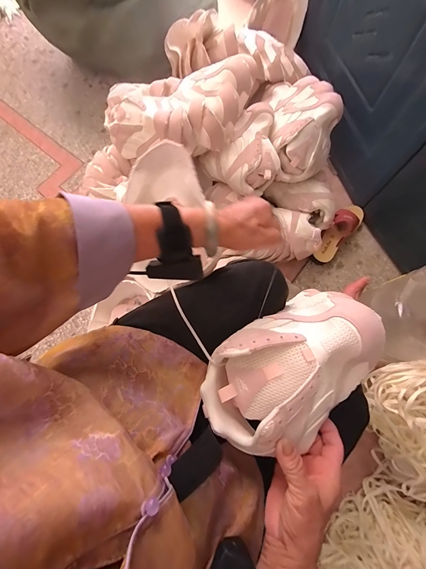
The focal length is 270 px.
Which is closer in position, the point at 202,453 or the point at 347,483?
the point at 202,453

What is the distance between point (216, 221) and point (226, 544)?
1.058 feet

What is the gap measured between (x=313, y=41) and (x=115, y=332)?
3.349ft

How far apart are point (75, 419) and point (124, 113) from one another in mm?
719

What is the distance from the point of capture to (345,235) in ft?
2.753

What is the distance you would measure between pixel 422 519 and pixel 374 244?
0.721 metres

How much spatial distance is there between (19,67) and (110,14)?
594 mm

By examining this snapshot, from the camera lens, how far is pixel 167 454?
0.878 feet

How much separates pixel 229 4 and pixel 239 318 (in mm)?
1688

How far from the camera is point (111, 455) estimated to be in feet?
0.639

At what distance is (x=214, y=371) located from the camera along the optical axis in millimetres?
353

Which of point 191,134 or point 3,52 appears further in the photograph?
point 3,52

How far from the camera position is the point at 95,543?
6.54 inches

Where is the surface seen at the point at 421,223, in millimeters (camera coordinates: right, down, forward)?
(512, -148, 658)

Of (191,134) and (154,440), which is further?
(191,134)

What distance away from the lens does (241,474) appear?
338 mm

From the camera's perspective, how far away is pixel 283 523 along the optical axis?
26.3 centimetres

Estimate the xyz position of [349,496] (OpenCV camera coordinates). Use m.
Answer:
(0.352, 0.549, 0.696)

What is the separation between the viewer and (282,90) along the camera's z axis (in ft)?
2.453

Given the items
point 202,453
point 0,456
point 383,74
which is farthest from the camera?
point 383,74

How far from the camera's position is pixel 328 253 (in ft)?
2.679

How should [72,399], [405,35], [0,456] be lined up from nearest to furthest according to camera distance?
[0,456]
[72,399]
[405,35]

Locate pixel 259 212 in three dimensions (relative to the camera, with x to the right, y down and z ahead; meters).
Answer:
(0.054, -0.082, 0.307)
